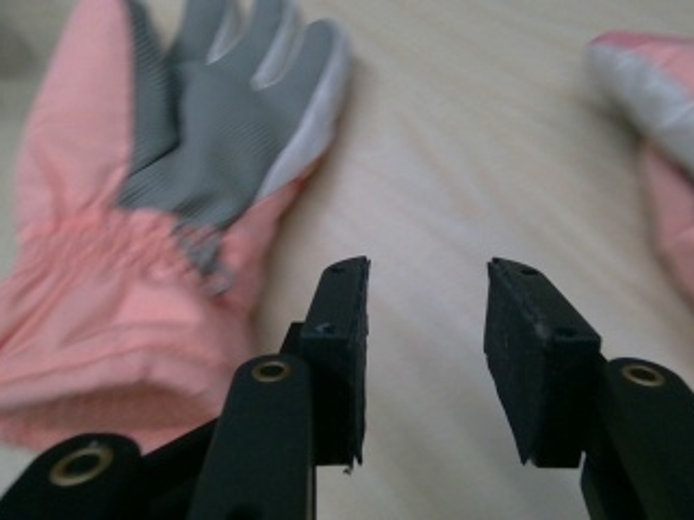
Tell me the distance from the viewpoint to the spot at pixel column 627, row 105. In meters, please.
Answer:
Roughly 0.170 meters.
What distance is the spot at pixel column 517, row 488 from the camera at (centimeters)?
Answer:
Depth: 14.3 centimeters.
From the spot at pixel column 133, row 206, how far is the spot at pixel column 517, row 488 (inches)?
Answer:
Somewhere around 6.0 inches.
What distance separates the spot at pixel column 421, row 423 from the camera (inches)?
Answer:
It's 6.1 inches away.
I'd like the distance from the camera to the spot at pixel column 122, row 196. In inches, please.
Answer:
Estimated at 6.4 inches.
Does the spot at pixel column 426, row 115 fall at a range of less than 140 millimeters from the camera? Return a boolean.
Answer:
False
